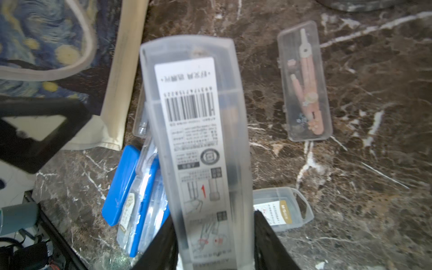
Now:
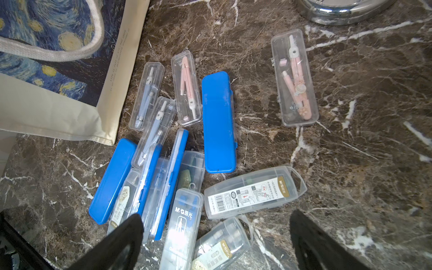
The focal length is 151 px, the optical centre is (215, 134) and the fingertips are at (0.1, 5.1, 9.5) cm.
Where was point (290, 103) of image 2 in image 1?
[298, 115]
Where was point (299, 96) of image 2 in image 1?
[309, 107]
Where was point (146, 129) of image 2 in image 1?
[148, 136]
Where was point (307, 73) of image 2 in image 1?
[321, 77]
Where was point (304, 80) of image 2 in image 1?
[317, 85]
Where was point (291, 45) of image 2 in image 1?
[302, 42]
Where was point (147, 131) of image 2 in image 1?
[148, 140]
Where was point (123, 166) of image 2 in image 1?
[128, 173]
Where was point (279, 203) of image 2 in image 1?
[281, 228]
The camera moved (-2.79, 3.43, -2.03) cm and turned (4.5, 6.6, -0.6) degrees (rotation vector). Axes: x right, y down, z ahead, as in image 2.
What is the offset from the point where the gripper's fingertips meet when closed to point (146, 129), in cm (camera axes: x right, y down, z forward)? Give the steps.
Same point in image 1: (148, 136)
Lens distortion: small
Without the rotation = (148, 136) rotated by (-4.5, -6.6, 0.6) degrees = (126, 148)
Parallax in x = 126 - 146 = -20 px
Pixels from centre = 126 - 215 = -89 px
Depth = (focal length * move right - pixels from centre * move ahead) / parallax = (151 * (-2.79) - (-89) * (-2.03)) / (-20) = (-421.29 - 180.67) / (-20) = -601.96 / (-20) = 30.1 cm
Right of the camera = (x - centre x) * depth / focal length = (146 - 215) * 30.1 / 151 = -13.8 cm
Down from the camera = (y - centre y) * depth / focal length = (129 - 134) * 30.1 / 151 = -1.0 cm
From the fingertips = (right, down, depth) - fingertips = (-13.8, -1.0, 30.1) - (0.1, 5.1, 9.5) = (-13.9, -6.1, 20.6) cm
Would closing now pinch that exact spot? no
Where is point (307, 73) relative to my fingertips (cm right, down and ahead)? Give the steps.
Same point in image 1: (321, 77)
Lens distortion: small
Without the rotation = (321, 77) rotated by (-4.5, -6.6, 0.6) degrees = (295, 94)
Parallax in y = 94 - 73 = 21 px
Pixels from centre = 94 - 134 = -40 px
Depth = (focal length * move down - pixels from centre * move ahead) / parallax = (151 * 3.43 - (-40) * (-2.03)) / 21 = (517.93 - 81.2) / 21 = 436.73 / 21 = 20.8 cm
Right of the camera ~ 12.7 cm
Down from the camera ~ -7.8 cm
From the fingertips = (right, down, depth) - fingertips = (12.7, -7.8, 20.8) - (0.1, 5.1, 9.5) = (12.6, -12.9, 11.3) cm
Would closing now pinch that exact spot? no
